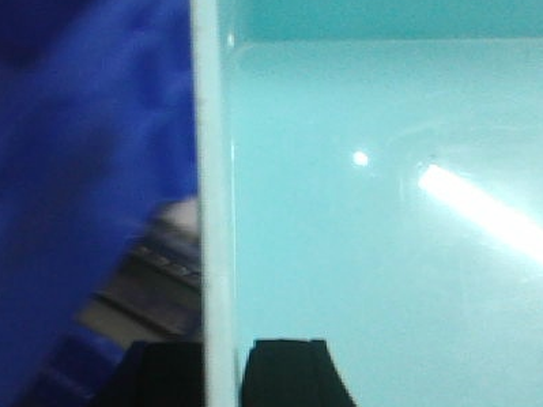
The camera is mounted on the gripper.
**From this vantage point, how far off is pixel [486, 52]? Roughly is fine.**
9 inches

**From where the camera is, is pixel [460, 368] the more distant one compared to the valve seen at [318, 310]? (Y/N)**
I'd need a view that shows the valve, and this one doesn't.

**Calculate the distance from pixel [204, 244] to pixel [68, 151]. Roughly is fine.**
7 inches

